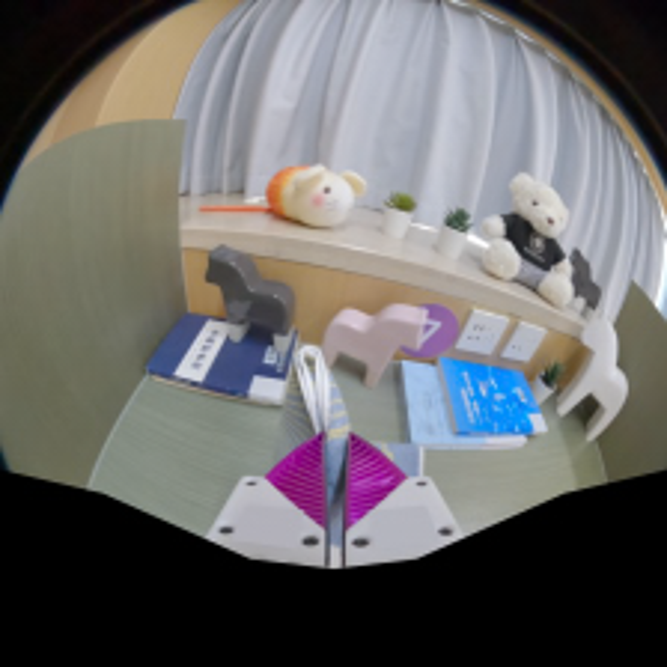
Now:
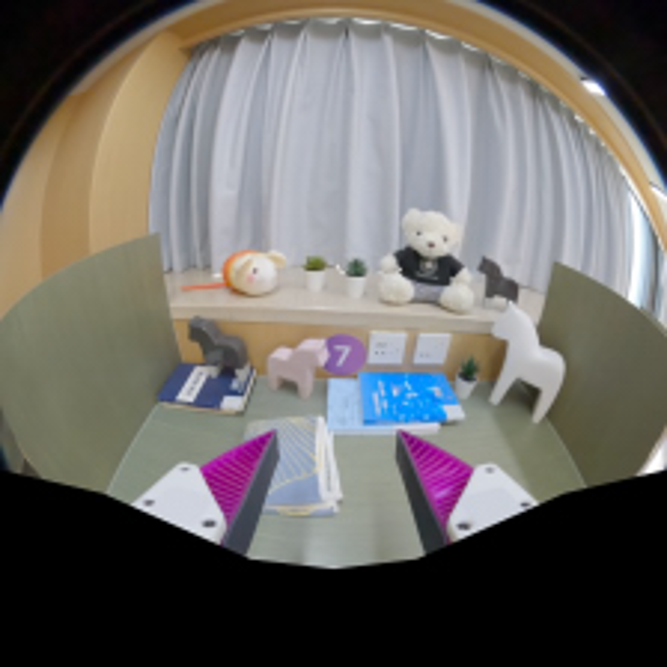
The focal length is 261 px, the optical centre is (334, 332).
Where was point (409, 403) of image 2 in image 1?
[499, 408]
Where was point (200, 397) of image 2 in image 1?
[214, 373]
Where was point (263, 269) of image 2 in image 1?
[338, 190]
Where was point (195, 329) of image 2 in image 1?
[218, 264]
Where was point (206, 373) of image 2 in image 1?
[225, 334]
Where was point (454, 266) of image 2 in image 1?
[557, 252]
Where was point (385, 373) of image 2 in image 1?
[468, 363]
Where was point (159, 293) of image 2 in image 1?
[168, 206]
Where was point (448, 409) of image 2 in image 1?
[533, 419]
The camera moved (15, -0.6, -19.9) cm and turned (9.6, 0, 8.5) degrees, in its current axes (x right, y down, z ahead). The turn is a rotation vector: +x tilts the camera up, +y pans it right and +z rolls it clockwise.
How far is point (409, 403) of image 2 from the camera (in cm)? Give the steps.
In image 1: (499, 408)
Lens distortion: too large to triangulate
Estimated depth ≈ 56.3 cm
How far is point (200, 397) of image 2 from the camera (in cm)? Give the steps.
In image 1: (214, 373)
Lens distortion: too large to triangulate
Estimated depth ≈ 53.6 cm
